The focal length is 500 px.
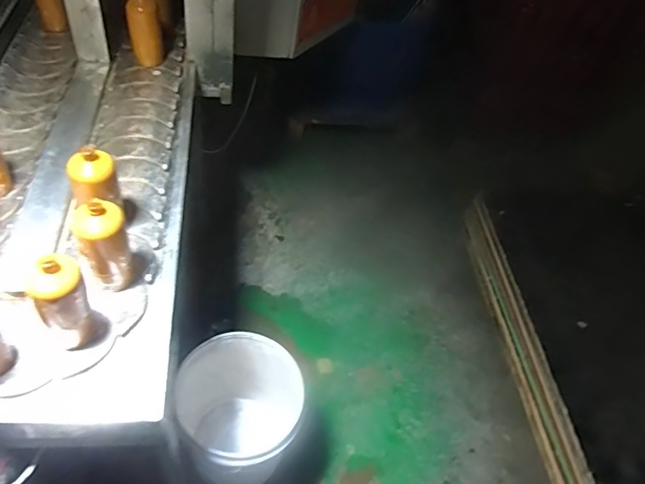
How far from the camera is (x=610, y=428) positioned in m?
1.330

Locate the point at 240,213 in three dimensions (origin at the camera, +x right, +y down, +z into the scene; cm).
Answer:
(-32.6, -11.1, 196.8)

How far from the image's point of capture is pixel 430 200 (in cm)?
228.0

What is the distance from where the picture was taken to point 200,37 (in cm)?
133.9

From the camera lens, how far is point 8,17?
4.742 feet

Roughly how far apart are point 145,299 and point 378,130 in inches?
65.96

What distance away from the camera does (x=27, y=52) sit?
134.2cm

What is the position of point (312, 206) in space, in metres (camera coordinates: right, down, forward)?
(-0.046, -0.148, 2.137)

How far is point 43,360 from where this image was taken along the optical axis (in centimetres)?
80.3

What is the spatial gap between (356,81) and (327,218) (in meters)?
0.644

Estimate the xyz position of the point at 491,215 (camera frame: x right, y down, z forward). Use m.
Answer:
(0.596, -0.091, 1.849)

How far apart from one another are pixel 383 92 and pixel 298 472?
1622 mm

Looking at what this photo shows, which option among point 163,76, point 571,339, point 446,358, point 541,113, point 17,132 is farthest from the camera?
point 541,113

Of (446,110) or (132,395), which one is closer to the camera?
(132,395)

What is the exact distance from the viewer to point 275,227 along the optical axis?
1997 millimetres

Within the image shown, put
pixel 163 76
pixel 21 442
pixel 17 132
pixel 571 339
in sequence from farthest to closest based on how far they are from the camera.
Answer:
pixel 571 339 → pixel 163 76 → pixel 17 132 → pixel 21 442

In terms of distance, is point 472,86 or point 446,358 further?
point 472,86

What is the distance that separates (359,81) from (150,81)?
3.826ft

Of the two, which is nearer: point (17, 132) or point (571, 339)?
point (17, 132)

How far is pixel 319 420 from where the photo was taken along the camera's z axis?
4.852 ft

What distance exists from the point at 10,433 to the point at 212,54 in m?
1.046

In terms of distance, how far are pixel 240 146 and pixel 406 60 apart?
80.4 cm

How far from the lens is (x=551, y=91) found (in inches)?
83.90
